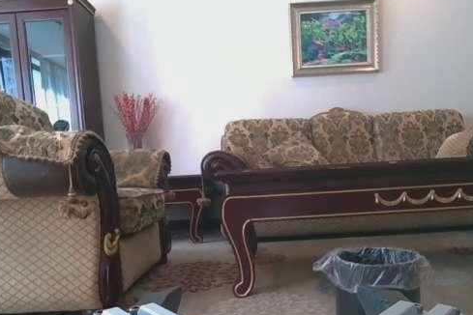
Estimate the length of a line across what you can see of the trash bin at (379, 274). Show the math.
Actual span ≈ 23.3 cm
Opposite edges: (337, 289), (425, 258)
Apparent span = sqrt((425 - 337)^2 + (289 - 258)^2) = 93 px
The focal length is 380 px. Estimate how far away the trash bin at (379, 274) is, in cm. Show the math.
Distance = focal length * actual span / apparent span = 380 * 23.3 / 93 = 95.2 cm
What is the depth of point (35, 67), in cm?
316.4
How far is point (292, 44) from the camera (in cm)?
345.5
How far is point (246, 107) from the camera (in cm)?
352.2
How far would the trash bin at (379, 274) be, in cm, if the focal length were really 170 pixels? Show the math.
Distance = focal length * actual span / apparent span = 170 * 23.3 / 93 = 42.6 cm
